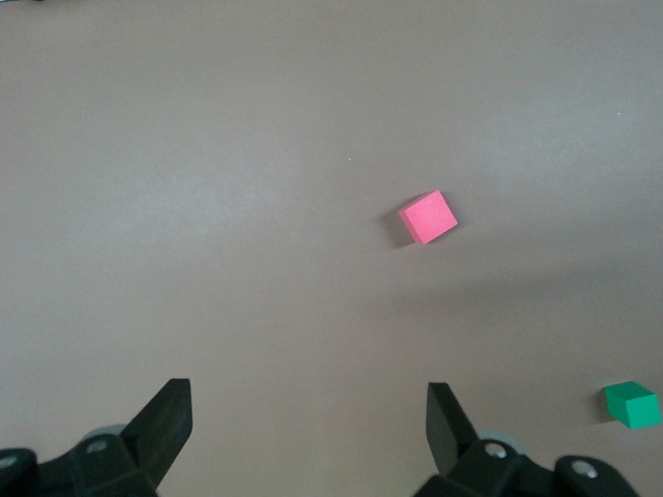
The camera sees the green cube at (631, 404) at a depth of 625 millimetres.
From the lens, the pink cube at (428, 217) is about 590 millimetres away.
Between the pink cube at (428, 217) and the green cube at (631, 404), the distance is 439 millimetres.
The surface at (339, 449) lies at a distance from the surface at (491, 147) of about 564 millimetres.
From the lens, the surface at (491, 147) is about 639 millimetres away.
